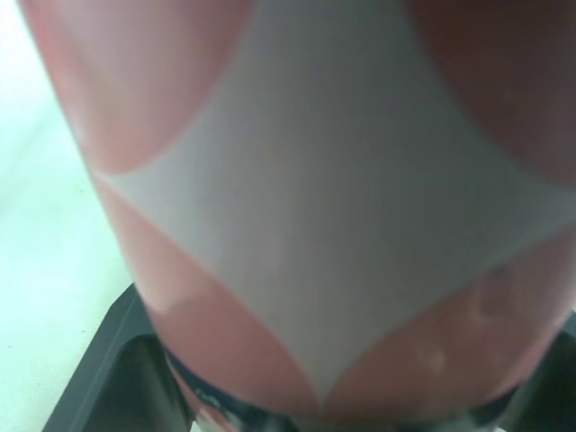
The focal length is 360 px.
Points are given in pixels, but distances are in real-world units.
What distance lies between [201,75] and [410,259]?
3.6 centimetres

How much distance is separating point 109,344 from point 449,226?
5.9 centimetres

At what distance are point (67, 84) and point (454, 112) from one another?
62 millimetres

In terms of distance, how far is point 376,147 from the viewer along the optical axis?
4.2 cm

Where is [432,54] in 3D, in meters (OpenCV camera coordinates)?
(0.016, -0.018, 0.040)

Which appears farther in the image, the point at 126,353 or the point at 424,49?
the point at 126,353

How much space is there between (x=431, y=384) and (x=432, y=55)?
0.160 ft

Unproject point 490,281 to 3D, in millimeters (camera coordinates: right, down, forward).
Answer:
(31, 10, 53)

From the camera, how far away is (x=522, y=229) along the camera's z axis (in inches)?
2.11

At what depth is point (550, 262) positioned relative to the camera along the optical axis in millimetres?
64

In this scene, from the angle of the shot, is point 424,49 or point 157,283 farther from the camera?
point 157,283

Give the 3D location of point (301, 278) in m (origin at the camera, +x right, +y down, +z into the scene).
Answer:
(0.002, 0.009, 0.049)

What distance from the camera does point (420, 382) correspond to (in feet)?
0.182

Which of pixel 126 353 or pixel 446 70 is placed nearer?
pixel 446 70

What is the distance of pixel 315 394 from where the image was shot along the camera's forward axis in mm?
56

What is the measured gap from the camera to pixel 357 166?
0.043m

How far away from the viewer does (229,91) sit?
0.042 metres

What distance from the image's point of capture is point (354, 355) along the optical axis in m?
0.053

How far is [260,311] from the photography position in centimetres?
5.2

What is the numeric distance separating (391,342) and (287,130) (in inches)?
1.34

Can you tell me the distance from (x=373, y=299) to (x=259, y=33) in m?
0.037
